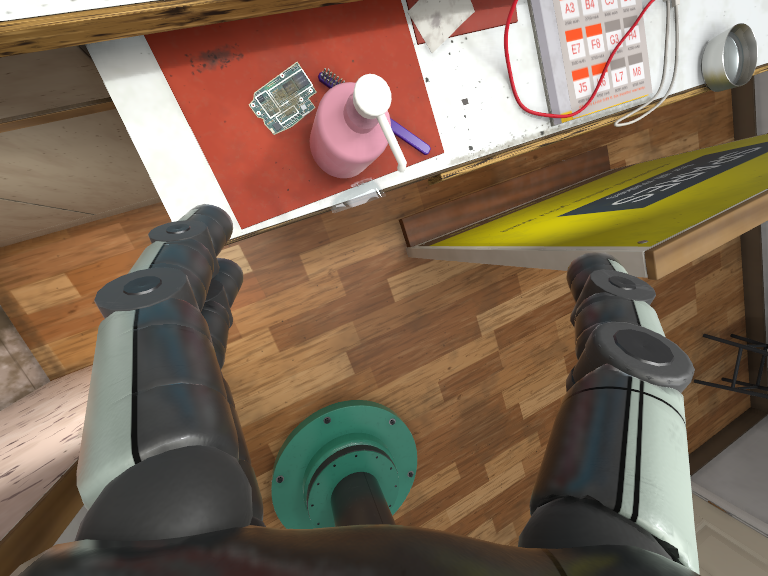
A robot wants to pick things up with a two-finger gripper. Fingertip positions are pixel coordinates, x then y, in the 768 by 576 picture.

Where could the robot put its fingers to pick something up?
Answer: [[343, 149], [397, 92]]

